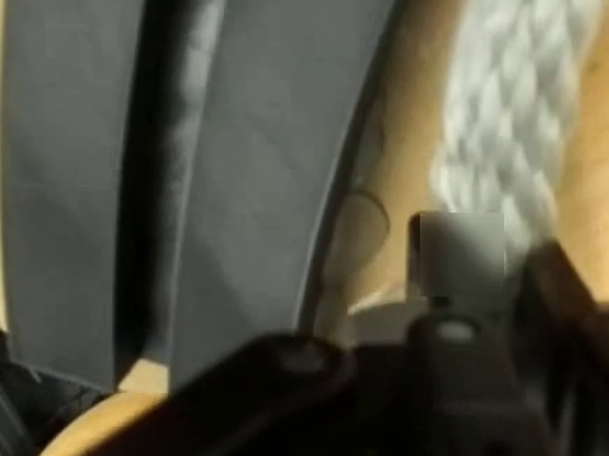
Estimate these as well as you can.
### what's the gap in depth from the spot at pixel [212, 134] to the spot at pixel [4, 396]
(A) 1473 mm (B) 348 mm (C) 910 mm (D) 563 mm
(A)

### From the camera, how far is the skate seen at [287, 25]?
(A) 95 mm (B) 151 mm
(B)

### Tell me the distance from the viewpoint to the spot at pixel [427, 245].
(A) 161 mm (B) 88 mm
(A)

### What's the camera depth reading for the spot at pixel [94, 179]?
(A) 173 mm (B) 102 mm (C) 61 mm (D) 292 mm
(A)

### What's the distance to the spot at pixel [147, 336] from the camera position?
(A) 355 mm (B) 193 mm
(B)

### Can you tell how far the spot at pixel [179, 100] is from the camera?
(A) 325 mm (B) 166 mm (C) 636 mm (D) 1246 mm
(B)

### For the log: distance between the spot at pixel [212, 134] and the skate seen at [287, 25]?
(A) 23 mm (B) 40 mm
(A)

